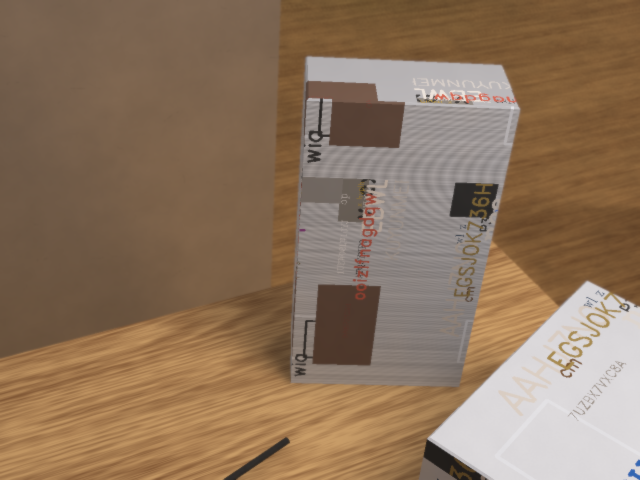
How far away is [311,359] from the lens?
44.6cm

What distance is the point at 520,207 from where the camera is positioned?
1.87 metres

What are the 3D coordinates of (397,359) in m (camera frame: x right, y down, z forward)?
(0.039, 0.060, 0.448)

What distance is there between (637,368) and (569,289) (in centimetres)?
133.5

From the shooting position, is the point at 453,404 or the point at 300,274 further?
the point at 453,404

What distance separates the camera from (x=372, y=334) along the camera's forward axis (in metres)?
0.44

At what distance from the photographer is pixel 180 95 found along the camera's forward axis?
0.82 meters

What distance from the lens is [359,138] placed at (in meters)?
0.37

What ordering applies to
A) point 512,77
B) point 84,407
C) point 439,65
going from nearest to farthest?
point 439,65, point 84,407, point 512,77

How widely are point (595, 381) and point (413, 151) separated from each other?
0.12 meters

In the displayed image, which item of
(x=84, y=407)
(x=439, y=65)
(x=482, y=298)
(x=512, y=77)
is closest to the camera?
(x=439, y=65)

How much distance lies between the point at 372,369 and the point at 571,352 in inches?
4.43

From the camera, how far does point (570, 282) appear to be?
5.502 feet

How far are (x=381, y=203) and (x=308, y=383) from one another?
0.385 ft

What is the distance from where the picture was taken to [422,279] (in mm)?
416

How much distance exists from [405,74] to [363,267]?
9.1 centimetres

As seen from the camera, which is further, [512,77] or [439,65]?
[512,77]

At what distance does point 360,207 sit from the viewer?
0.39 metres

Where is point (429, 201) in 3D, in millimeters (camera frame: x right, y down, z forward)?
(48, -17, 390)

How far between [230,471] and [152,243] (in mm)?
525

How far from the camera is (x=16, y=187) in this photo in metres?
0.80

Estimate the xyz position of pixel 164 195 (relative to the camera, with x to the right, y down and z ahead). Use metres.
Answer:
(-0.154, -0.044, 0.881)

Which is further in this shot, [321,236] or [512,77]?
[512,77]
